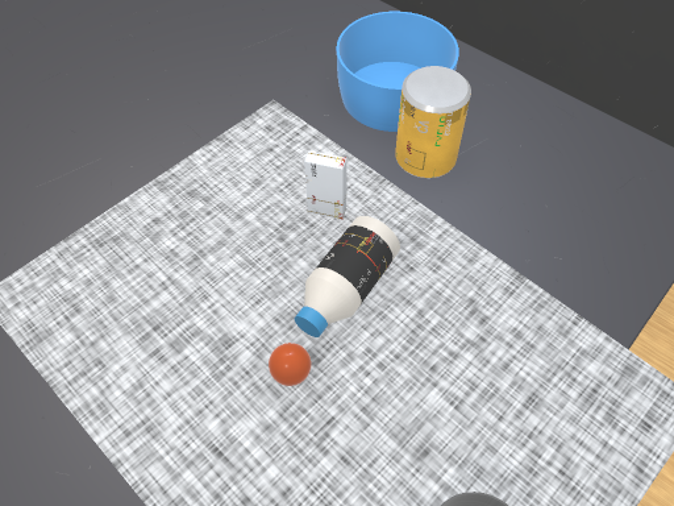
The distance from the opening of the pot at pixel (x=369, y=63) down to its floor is 0.07 meters.
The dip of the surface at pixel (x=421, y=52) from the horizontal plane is 83°.
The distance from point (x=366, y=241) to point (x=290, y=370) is 0.15 meters.
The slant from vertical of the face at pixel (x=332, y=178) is 0°.
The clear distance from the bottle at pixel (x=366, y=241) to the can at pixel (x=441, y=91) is 0.12 meters.
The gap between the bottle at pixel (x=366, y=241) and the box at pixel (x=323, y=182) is 0.03 meters.
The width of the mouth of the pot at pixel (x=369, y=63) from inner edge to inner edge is 0.14 meters.
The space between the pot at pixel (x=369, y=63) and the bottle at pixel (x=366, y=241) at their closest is 0.17 meters.
